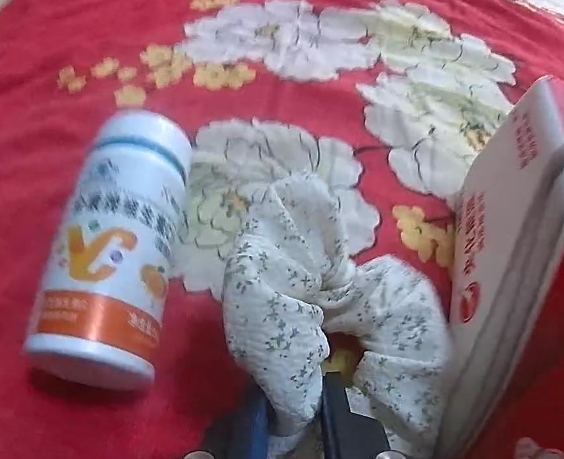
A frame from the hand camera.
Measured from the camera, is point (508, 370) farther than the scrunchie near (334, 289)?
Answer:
no
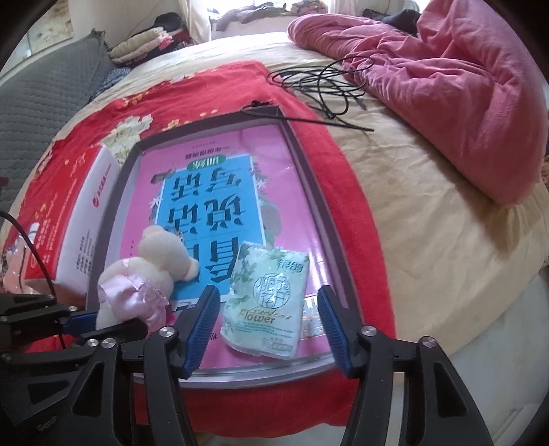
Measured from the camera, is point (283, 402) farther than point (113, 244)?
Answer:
no
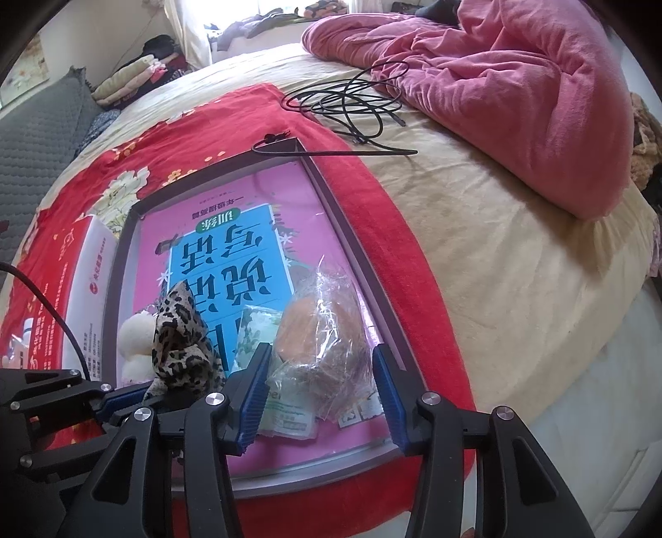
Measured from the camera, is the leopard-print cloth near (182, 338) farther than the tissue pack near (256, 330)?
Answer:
no
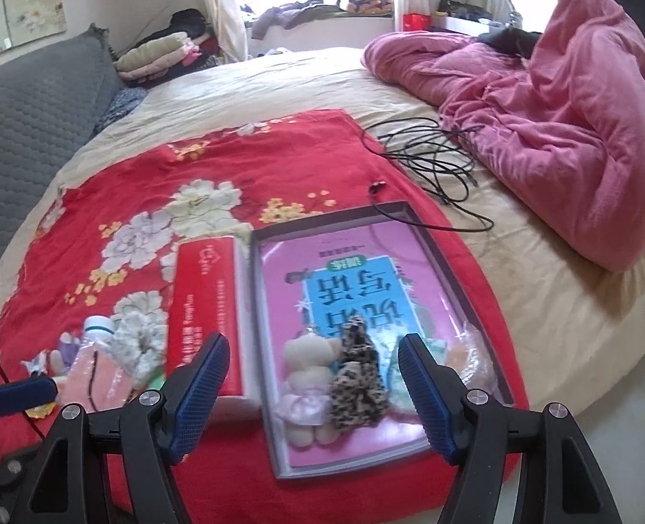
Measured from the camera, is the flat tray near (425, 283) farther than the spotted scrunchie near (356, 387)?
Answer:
yes
